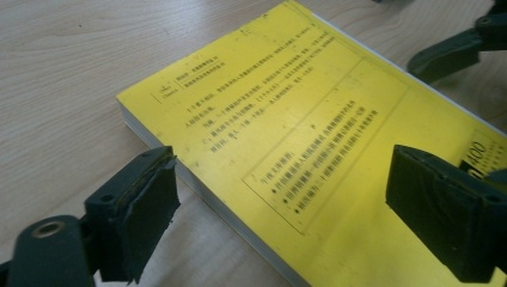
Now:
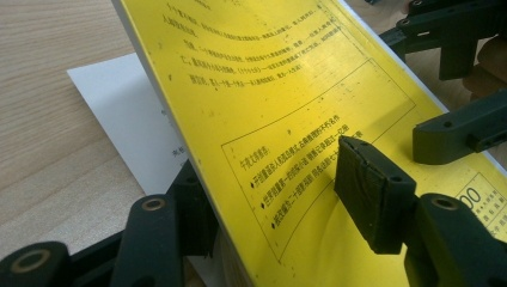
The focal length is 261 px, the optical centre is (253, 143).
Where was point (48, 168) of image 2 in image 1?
[70, 200]
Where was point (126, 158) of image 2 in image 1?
hidden
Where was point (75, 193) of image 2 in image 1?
hidden
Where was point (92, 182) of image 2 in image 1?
hidden
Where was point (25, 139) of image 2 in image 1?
[53, 176]
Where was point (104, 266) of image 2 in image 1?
on the gripper
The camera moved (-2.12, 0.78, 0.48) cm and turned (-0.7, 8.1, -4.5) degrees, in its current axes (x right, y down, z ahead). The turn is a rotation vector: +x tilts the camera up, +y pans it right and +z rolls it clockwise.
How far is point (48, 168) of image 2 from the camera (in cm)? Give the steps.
Match in image 1: (70, 200)
Lens distortion: small
Corrected for the turn = (70, 200) rotated by (0.7, -8.1, 4.5) degrees = (5, 186)
Disparity in x = 5 - 48 = -43 px
Pixels from centre = 5 - 253 = -248 px
Depth = (focal length * move right - pixels from centre * move ahead) / disparity = (261 * (-2.12) - (-248) * 0.48) / (-43) = (-553.32 - (-119.04)) / (-43) = -434.28 / (-43) = 10.1 cm
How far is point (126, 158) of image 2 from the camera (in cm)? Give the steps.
Match in image 1: hidden, so can't triangulate
Estimated depth ~ 11.0 cm
